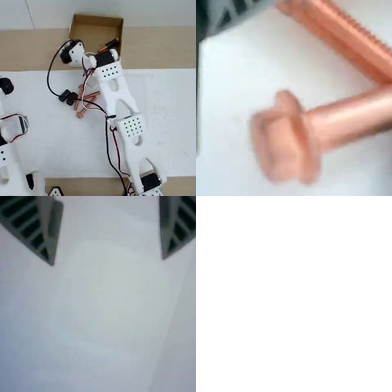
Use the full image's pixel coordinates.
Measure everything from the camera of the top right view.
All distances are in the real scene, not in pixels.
The distance separating the spot at 367,16 and the spot at 262,74 is roughly 0.073 m.
The distance separating the spot at 382,10 and the spot at 286,75 is roughly 0.070 m.
The distance separating the spot at 310,62 and the spot at 265,93 is roughly 0.033 m.
